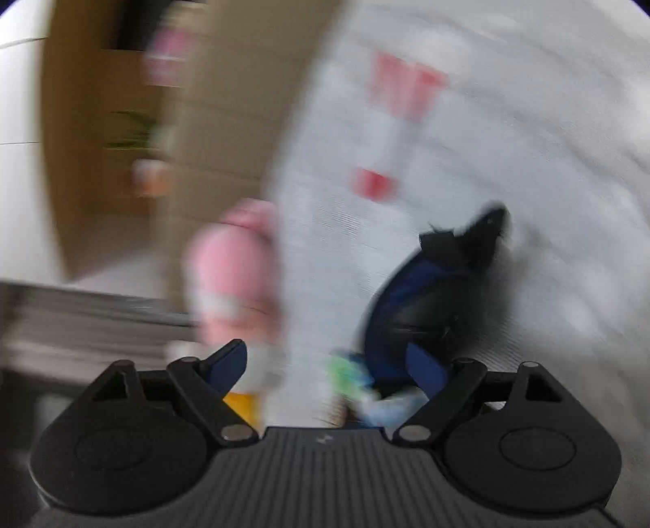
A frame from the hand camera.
What distance is the spot at pixel x=470, y=120 from the camera at?
around 8.3 inches
How far away does the spot at pixel x=267, y=226 sit from the point where this was shot?
around 29.5 inches
Next: the spot at pixel x=379, y=353 or the spot at pixel x=148, y=338, which is closer to the camera?
the spot at pixel x=379, y=353
Compare the depth of the spot at pixel x=236, y=167 and the spot at pixel x=271, y=318. Which is farther?
the spot at pixel x=236, y=167
distance the spot at pixel x=271, y=318 and the spot at pixel x=379, y=353
around 20.4 inches
Report the depth value at the spot at pixel x=265, y=279.
around 28.2 inches
Length of the straight line joining the spot at pixel x=148, y=338 and the spot at pixel x=236, y=167?
around 53.2 inches
